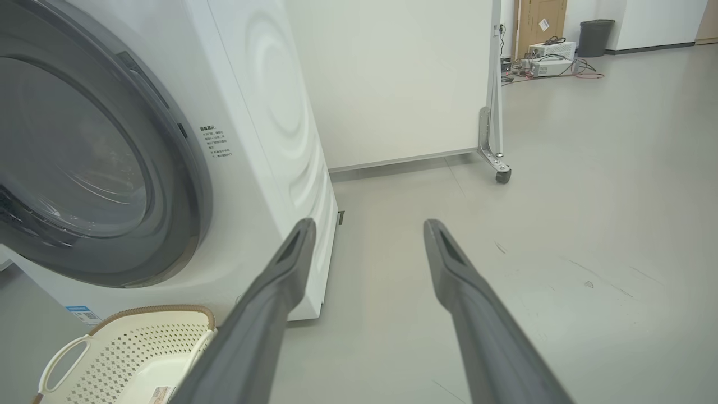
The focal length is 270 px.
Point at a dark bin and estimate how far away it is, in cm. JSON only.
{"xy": [592, 35], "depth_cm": 244.5}
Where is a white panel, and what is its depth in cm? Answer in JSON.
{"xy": [392, 84], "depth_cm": 97.0}
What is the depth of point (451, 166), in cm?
120.9
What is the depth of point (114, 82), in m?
0.314
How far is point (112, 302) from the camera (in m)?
0.626
